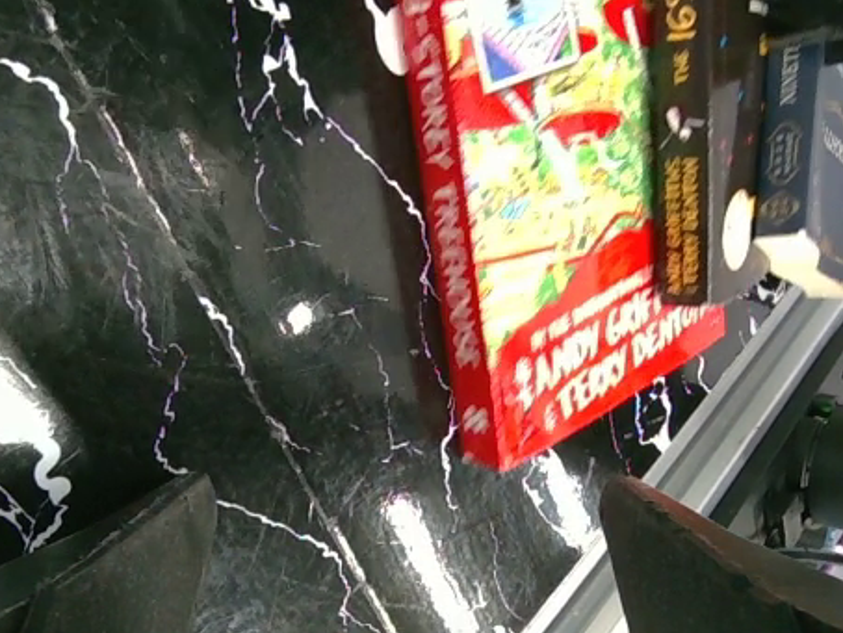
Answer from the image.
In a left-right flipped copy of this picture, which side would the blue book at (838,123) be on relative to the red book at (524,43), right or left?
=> left
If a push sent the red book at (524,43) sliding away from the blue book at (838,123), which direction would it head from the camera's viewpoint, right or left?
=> left
